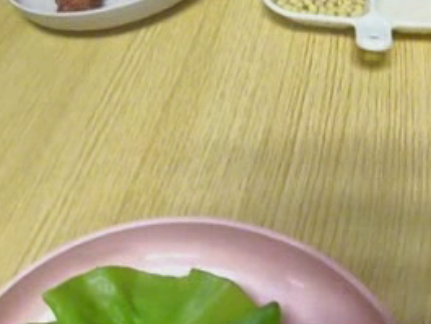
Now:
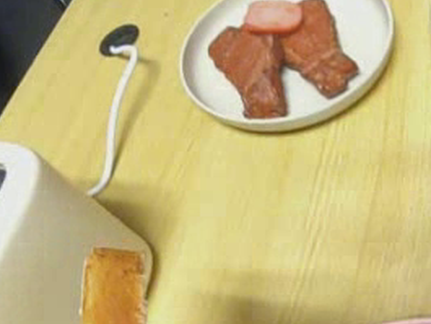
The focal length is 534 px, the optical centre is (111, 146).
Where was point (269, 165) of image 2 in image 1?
[69, 64]
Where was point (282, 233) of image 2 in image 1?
[62, 128]
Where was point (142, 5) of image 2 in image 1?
out of view
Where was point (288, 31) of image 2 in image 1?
out of view
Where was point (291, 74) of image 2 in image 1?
out of view
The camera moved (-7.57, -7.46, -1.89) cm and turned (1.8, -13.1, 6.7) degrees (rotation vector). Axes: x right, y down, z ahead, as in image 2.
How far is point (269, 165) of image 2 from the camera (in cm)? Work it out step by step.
Match in image 1: (69, 64)
Lens distortion: too large to triangulate
Depth by eye ≈ 41.1 cm
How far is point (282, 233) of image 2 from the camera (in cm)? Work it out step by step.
Match in image 1: (62, 128)
Lens distortion: too large to triangulate
Depth by eye ≈ 36.5 cm
